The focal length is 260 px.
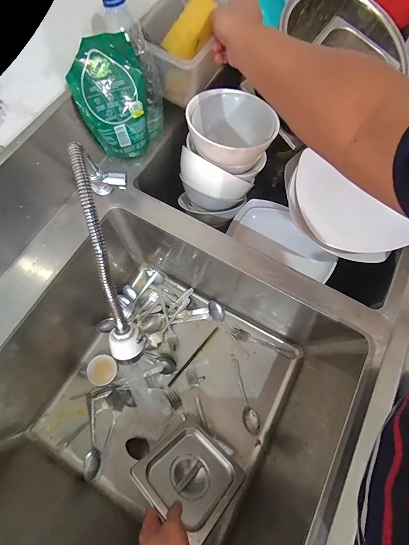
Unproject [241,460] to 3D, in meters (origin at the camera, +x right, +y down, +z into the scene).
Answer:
(0.085, 0.433, 0.604)

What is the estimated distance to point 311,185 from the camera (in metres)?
0.469

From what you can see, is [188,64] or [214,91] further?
[214,91]

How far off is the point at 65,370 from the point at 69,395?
7.9 centimetres

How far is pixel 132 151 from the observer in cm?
50.4

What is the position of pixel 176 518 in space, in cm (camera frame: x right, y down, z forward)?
(-4.3, 37.4, 39.9)

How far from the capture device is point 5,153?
391 mm

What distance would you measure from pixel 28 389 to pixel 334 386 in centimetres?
69.7

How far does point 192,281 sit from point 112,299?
14.92 inches

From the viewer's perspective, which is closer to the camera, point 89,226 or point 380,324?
point 89,226

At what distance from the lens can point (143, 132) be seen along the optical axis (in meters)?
0.497

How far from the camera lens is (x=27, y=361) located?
2.184 ft

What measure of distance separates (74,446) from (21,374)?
21.9 cm

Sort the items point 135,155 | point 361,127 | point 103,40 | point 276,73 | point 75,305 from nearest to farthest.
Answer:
point 361,127 → point 276,73 → point 103,40 → point 135,155 → point 75,305

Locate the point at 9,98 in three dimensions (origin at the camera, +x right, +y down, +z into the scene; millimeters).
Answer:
(-268, -239, 360)

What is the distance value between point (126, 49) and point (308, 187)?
0.361m

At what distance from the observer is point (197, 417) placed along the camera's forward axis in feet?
2.098

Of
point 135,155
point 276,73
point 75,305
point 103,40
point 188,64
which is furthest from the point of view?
point 75,305

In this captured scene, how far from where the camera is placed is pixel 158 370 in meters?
0.670

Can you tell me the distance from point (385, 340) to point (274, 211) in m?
0.319

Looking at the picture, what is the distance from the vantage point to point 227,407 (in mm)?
645

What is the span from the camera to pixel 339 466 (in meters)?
0.361

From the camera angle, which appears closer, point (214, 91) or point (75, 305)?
point (214, 91)
